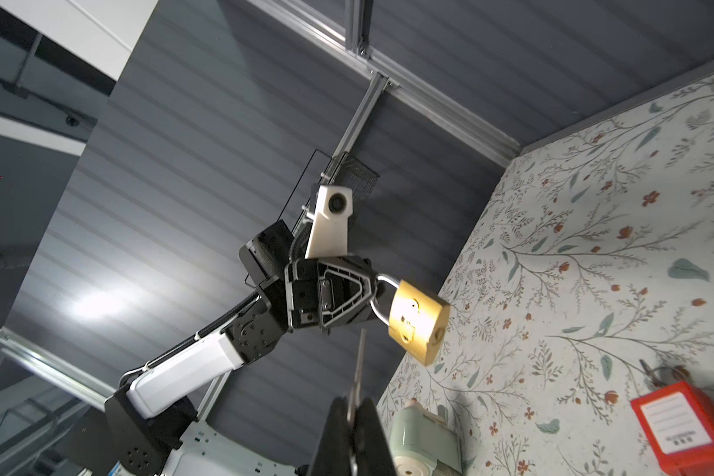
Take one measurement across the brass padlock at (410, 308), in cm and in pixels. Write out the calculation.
Real size ≈ 4.3 cm
Edge pixels: (395, 340), (419, 289)
Apparent size = √((419 - 395)² + (340 - 289)²) = 56 px
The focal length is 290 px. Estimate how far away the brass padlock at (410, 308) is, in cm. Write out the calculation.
Depth = focal length · real size / apparent size = 290 · 4.3 / 56 = 22.3 cm
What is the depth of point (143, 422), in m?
0.416
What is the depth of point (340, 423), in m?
0.079
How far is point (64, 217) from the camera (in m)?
0.731
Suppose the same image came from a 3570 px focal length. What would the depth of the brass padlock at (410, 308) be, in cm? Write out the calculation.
Depth = focal length · real size / apparent size = 3570 · 4.3 / 56 = 274.1 cm
